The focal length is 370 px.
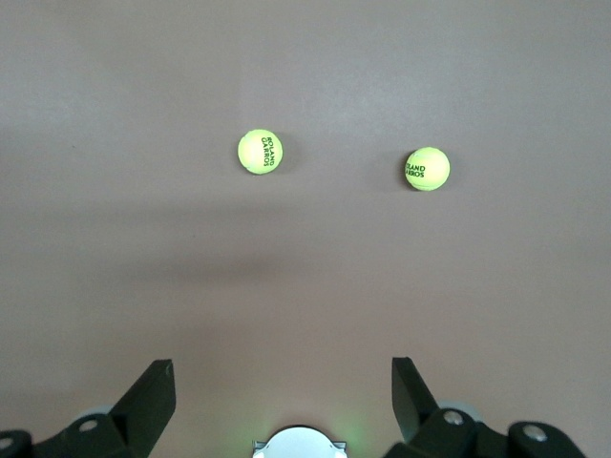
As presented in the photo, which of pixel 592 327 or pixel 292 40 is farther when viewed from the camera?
pixel 592 327

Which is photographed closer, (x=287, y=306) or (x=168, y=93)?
(x=168, y=93)

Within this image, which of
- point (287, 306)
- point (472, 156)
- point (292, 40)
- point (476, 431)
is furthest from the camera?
point (287, 306)

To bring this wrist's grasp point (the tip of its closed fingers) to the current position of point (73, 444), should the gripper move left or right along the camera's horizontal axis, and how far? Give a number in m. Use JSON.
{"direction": "left", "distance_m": 0.051}

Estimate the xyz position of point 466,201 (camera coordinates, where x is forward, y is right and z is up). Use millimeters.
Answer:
(628, 270, 49)

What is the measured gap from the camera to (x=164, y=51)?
0.576 metres

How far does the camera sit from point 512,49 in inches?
22.58

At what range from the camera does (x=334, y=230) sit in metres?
0.641

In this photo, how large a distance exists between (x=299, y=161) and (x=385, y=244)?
0.677 ft

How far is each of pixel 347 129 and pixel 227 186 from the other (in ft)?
0.722

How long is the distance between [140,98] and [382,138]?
15.63 inches

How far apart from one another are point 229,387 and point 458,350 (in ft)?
1.452

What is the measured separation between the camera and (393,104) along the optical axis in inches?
23.36

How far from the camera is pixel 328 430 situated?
732mm

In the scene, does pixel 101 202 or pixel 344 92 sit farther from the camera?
pixel 101 202

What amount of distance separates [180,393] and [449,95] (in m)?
0.726

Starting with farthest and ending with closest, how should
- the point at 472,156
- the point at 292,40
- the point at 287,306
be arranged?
the point at 287,306
the point at 472,156
the point at 292,40

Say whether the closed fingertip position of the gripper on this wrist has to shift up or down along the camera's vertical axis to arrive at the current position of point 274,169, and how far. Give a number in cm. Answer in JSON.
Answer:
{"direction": "up", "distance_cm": 15.6}

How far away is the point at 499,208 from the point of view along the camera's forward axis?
2.067ft

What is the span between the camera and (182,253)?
0.650 m

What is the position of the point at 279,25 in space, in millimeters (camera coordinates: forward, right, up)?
(568, -44, 318)

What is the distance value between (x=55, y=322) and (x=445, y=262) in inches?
28.46

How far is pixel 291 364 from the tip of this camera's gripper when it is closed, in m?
0.569

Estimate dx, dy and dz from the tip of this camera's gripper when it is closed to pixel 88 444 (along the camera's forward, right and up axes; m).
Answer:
(-0.067, -0.047, 0.003)

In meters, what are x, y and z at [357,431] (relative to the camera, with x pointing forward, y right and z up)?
(0.732, 0.099, -0.402)

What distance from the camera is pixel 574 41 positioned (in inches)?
22.46

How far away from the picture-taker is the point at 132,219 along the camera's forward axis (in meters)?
0.637
